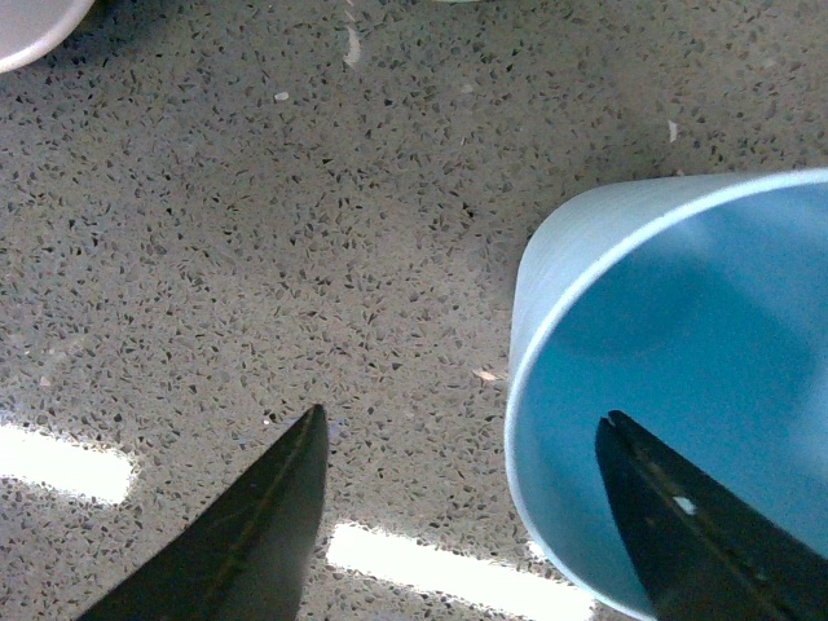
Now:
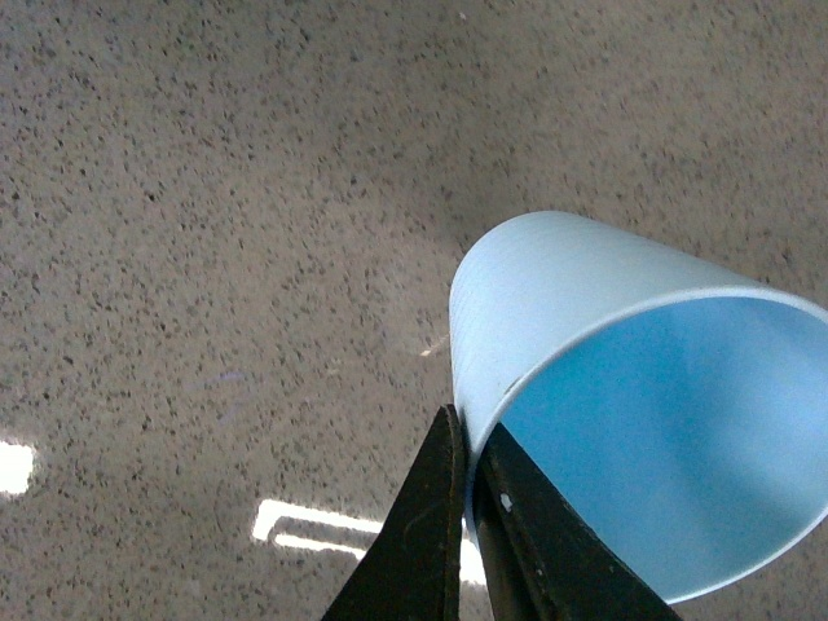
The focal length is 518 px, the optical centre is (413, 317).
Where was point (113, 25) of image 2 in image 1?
[233, 215]
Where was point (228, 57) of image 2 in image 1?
[370, 246]
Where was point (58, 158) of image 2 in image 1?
[167, 376]
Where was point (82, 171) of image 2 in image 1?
[193, 390]
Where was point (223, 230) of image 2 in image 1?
[359, 459]
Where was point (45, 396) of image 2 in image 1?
out of view
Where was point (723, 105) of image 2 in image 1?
out of view
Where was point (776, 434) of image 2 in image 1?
out of view
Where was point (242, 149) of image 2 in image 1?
[385, 359]
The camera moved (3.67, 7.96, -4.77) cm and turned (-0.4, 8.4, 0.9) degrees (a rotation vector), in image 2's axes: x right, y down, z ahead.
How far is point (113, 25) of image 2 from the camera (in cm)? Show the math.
In image 1: (233, 215)
Lens distortion: small
Corrected for the turn = (233, 215) rotated by (0.4, -8.4, -0.9) degrees = (141, 208)
Shift in y = 208 − 25 = 183 px
Pixels from centre = 208 − 317 = -109 px
Depth = (focal length × move down − pixels from centre × move ahead) / shift = (518 × 7.96 − (-109) × (-4.77)) / 183 = (4123.28 − 519.93) / 183 = 3603.35 / 183 = 19.7 cm
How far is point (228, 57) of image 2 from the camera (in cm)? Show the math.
In image 1: (370, 246)
Lens distortion: small
Corrected for the turn = (370, 246) rotated by (0.4, -8.4, -0.9) degrees = (291, 242)
Shift in y = 242 − 57 = 185 px
Pixels from centre = 242 − 317 = -75 px
Depth = (focal length × move down − pixels from centre × move ahead) / shift = (518 × 7.96 − (-75) × (-4.77)) / 185 = (4123.28 − 357.75) / 185 = 3765.53 / 185 = 20.4 cm
